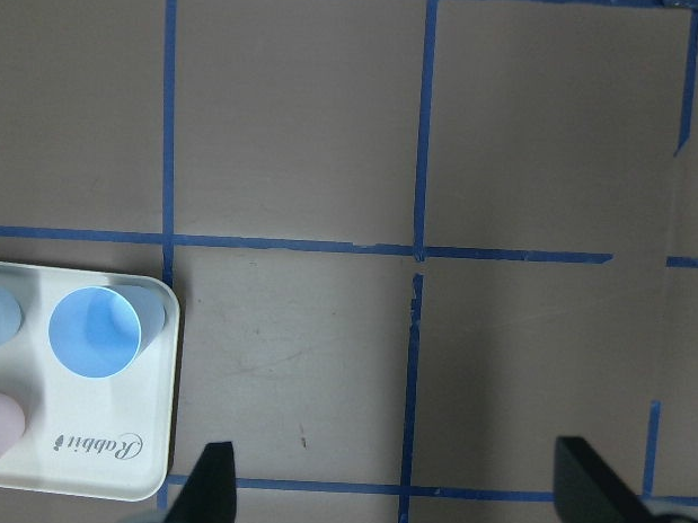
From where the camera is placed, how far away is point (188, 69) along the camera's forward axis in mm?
488

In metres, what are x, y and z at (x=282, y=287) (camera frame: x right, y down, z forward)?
(-0.064, 0.026, 0.505)

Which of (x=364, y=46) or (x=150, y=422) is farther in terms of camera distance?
(x=150, y=422)

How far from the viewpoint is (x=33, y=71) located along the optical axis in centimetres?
48.9

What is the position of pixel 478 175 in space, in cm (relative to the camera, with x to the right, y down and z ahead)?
(12.3, -8.2, 49.4)

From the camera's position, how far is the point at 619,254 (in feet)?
1.640

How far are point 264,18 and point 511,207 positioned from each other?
0.952ft

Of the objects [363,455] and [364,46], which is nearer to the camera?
[364,46]

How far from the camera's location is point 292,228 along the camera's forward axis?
1.641 ft

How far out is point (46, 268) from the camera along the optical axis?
498 mm

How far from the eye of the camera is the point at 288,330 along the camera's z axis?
50.9cm

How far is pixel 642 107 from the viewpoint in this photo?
1.600ft

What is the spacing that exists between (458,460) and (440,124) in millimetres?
328

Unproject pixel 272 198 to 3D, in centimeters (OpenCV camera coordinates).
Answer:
(-7.3, -6.0, 49.8)

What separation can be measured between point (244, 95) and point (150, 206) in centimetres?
13.8

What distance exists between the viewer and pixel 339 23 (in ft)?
1.585

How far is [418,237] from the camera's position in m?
0.500

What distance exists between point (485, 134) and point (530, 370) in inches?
9.12

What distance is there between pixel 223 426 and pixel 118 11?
40.6cm

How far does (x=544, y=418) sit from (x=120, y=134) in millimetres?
492
